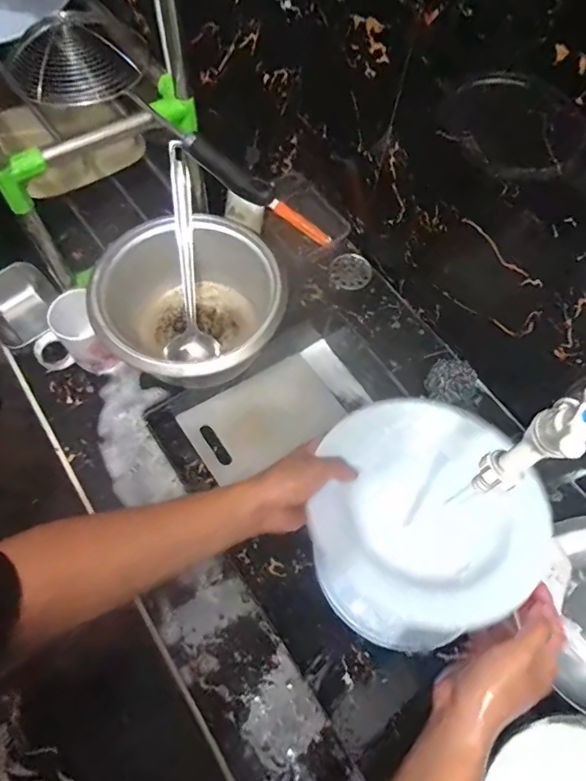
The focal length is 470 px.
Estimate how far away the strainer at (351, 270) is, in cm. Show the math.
Opposite edges: (329, 272), (373, 272)
Real size ≈ 7.5 cm
Size in the image = 373 − 329 = 44 px
Distance from the camera = focal length × real size ÷ size in the image = 470 × 7.5 ÷ 44 = 80.1 cm
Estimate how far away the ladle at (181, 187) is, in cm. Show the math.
Opposite edges: (179, 142), (175, 362)
Real size ≈ 31.9 cm
Size in the image = √((179 − 175)² + (362 − 142)²) = 220 px
Distance from the camera = focal length × real size ÷ size in the image = 470 × 31.9 ÷ 220 = 68.2 cm
